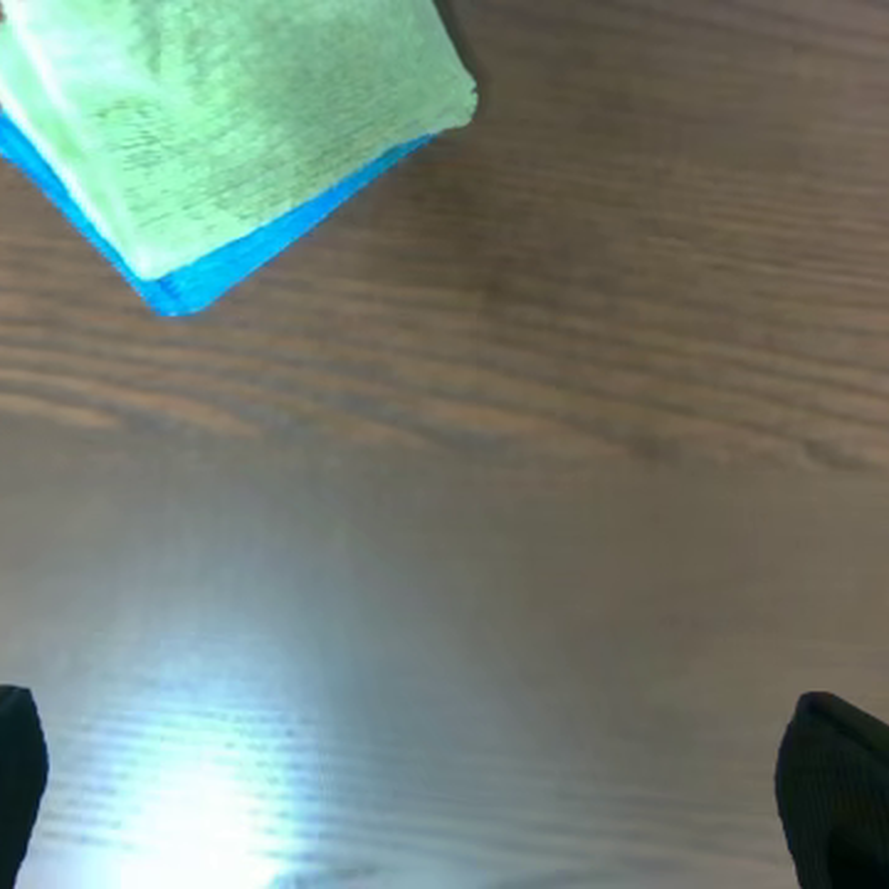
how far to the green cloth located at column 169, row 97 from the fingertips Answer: roughly 25.4 cm
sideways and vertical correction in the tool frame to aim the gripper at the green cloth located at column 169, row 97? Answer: 8.2 cm to the left, 5.9 cm up
